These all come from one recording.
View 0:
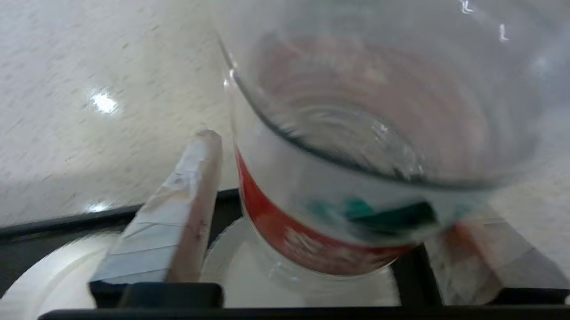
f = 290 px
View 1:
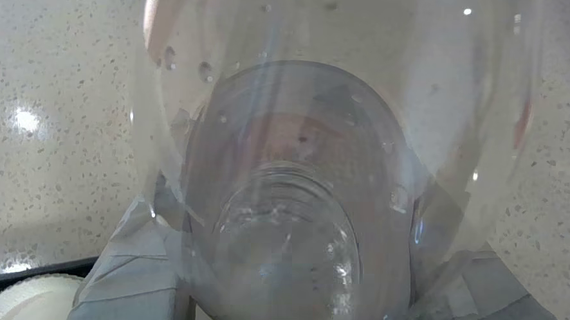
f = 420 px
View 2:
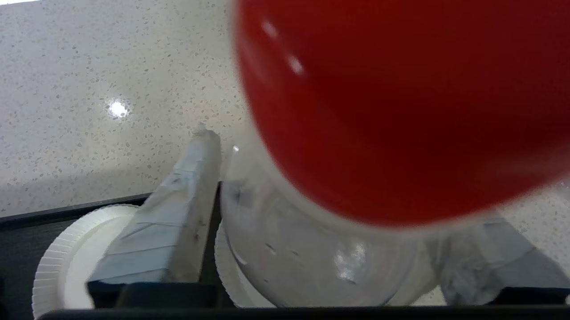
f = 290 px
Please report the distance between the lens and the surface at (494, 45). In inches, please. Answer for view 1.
11.6 inches
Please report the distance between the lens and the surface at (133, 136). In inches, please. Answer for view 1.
10.7 inches
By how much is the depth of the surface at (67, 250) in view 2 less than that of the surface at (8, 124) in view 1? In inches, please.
2.7 inches
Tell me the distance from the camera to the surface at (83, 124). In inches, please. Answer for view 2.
10.5 inches
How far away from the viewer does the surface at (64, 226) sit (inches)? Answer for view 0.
6.7 inches
